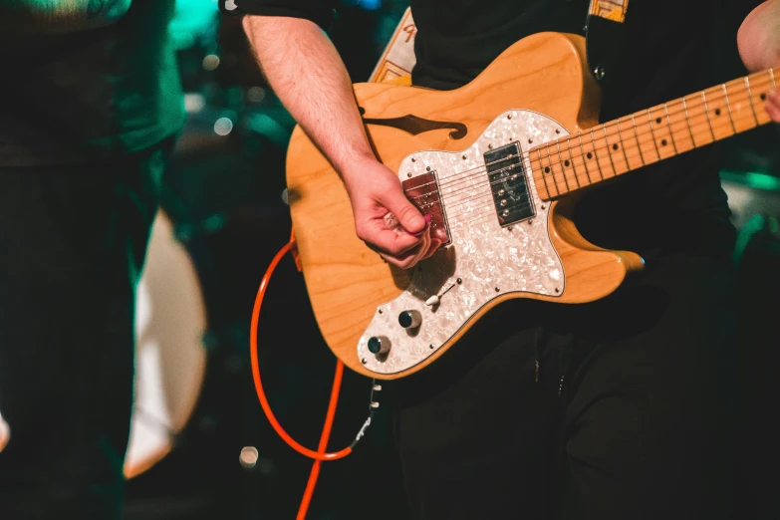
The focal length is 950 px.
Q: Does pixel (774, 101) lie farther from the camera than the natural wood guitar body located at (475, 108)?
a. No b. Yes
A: a. No
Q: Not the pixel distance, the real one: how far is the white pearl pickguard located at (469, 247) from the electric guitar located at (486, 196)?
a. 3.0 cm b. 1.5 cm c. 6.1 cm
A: c. 6.1 cm
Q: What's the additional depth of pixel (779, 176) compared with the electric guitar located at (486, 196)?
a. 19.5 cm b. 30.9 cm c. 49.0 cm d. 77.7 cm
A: b. 30.9 cm
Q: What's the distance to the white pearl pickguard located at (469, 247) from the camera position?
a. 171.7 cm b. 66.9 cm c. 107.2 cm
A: c. 107.2 cm
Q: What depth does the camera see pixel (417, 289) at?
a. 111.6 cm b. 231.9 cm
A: a. 111.6 cm
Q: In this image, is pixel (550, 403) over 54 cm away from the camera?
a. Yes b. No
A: a. Yes
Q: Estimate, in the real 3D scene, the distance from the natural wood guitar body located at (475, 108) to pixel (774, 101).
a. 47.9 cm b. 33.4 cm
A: b. 33.4 cm
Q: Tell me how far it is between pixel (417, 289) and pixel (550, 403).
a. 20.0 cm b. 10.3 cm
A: a. 20.0 cm
